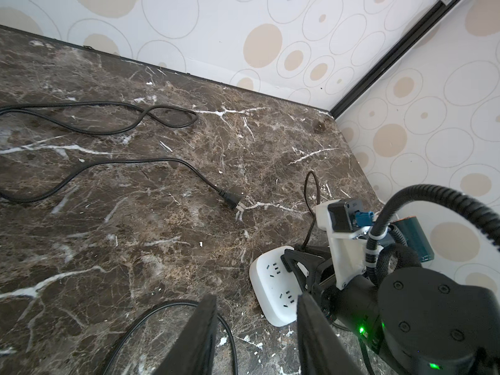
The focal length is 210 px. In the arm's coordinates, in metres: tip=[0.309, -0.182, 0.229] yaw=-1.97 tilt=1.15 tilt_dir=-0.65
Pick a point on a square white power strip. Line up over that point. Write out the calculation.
Square white power strip: pixel (277, 291)
Spot straight below the gripper: (164, 330)
Error right in the image ~ 0.142 m
Error up in the image ~ 0.048 m
Image right, in the arm's axes = (cos(yaw), sin(yaw)) = (cos(-1.97), sin(-1.97)) = (-0.389, -0.921)
Image up, in the arm's axes = (-sin(yaw), cos(yaw)) = (0.921, -0.389)
Move = error right * image right + error up * image up = 0.142 * (-0.389, -0.921) + 0.048 * (0.921, -0.389) = (-0.011, -0.149) m
Target = tip + move = (0.309, -0.182) + (-0.011, -0.149) = (0.298, -0.331) m
Length of the move = sqrt((-0.011)**2 + (-0.149)**2) = 0.149 m
Lined up before moving (within 0.02 m)? 0.149 >= 0.02, so no
